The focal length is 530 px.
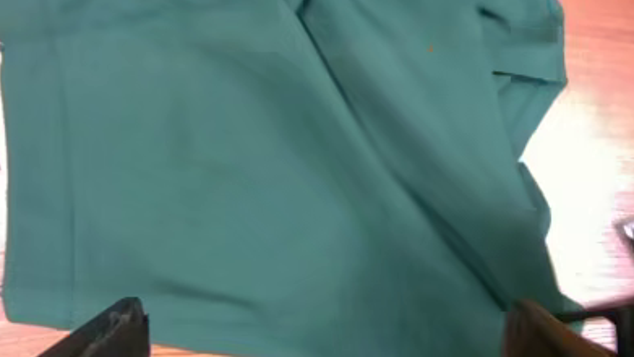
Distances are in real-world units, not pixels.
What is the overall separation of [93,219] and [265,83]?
0.546 ft

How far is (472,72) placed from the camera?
47.3cm

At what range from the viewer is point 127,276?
15.78 inches

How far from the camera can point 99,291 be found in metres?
0.396

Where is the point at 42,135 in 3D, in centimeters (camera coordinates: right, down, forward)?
(-20.1, -3.2, 38.7)

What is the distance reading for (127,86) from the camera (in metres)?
0.401

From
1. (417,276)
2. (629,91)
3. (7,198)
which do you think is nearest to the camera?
(7,198)

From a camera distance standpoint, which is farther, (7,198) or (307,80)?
(307,80)

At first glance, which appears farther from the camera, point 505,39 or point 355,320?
point 505,39

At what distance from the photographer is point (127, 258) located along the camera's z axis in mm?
401

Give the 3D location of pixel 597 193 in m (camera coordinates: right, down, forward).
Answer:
(0.272, 0.015, 0.504)

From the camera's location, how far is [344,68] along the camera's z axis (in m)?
0.444

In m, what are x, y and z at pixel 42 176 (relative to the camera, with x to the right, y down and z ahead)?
(-0.199, -0.002, 0.387)

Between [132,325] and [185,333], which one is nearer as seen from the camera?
[132,325]

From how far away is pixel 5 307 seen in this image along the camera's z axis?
0.381 meters

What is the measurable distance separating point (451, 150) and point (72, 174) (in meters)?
0.310

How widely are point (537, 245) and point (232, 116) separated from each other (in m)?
0.296

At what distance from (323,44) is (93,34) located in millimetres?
181

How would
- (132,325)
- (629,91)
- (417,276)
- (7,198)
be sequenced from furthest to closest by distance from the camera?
(629,91) → (417,276) → (7,198) → (132,325)

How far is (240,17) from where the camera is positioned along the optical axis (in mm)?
423

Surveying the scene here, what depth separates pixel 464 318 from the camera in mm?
467

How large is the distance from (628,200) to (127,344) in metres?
0.542

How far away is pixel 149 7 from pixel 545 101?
0.365 metres
